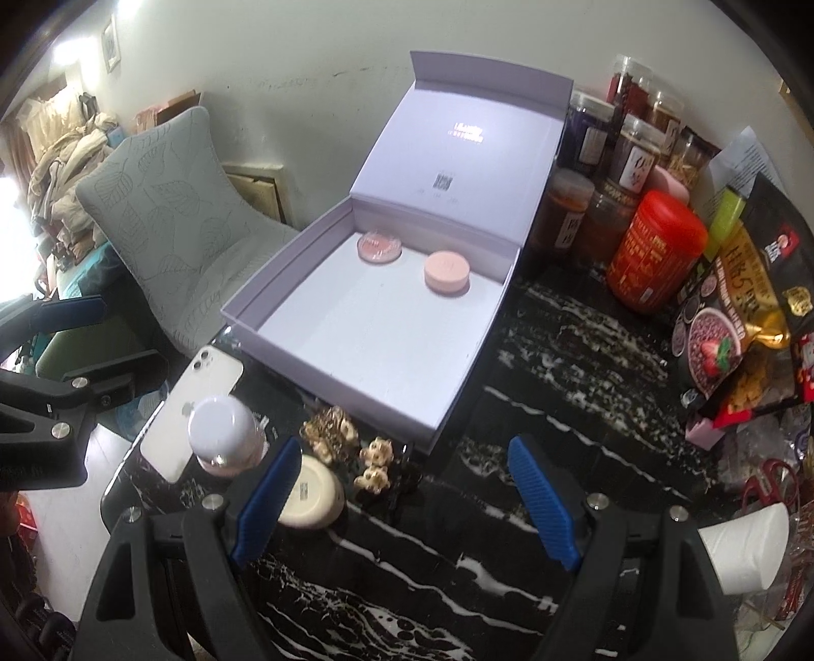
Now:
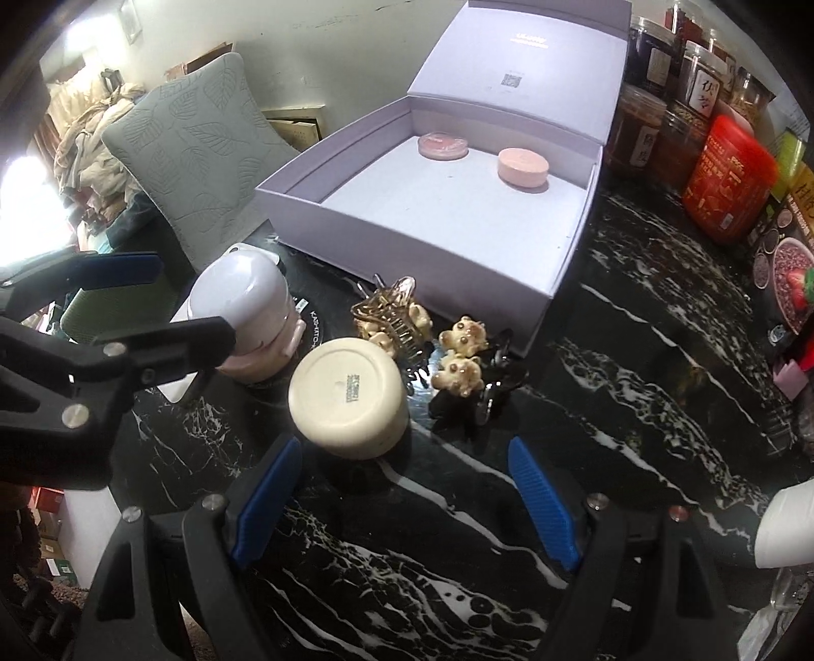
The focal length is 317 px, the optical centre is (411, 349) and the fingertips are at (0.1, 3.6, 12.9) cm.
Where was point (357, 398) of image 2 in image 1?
[306, 498]
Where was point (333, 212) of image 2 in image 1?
[281, 352]
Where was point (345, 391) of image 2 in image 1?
[299, 493]
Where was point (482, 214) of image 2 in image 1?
[404, 327]
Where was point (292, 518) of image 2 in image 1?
[270, 568]
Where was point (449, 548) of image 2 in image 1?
[378, 587]
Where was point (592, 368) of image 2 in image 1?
[485, 459]
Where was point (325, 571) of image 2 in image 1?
[296, 602]
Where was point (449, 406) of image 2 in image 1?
[370, 496]
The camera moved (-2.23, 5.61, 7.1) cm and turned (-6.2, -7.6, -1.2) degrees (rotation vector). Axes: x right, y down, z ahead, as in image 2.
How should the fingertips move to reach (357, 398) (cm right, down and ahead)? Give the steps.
Match in image 1: (306, 498)
Lens distortion: too large to triangulate
Depth: about 13.4 cm
Right of the camera = (x - centre x) * depth / focal length = (357 - 411) * 13.4 / 317 = -2.3 cm
Down from the camera = (y - centre y) * depth / focal length = (398 - 349) * 13.4 / 317 = 2.1 cm
From the fingertips = (right, down, depth) - fingertips = (-2.3, 2.1, 13.4) - (0.1, 3.6, 12.9) = (-2.4, -1.5, 0.5) cm
Would the fingertips close on that exact spot? maybe
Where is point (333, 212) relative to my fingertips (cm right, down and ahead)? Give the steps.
Match in image 1: (281, 352)
Lens distortion: too large to triangulate
Depth: about 17.4 cm
Right of the camera: about -4.7 cm
Down from the camera: about -8.3 cm
From the fingertips = (right, down, depth) - fingertips = (-4.7, -8.3, 17.4) - (0.1, 3.6, 12.9) = (-4.8, -11.9, 4.5) cm
Would the fingertips close on that exact spot? no
